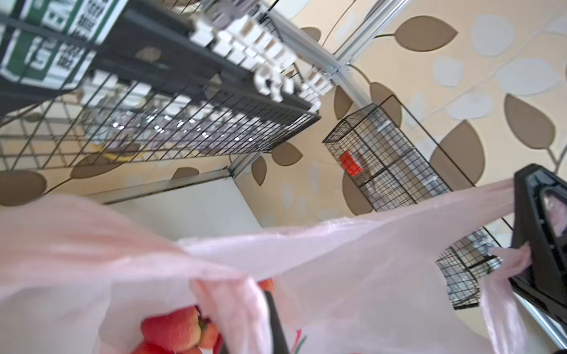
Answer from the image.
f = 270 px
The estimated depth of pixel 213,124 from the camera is 22 centimeters.
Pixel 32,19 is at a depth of 9 centimeters.
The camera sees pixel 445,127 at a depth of 60 centimeters.
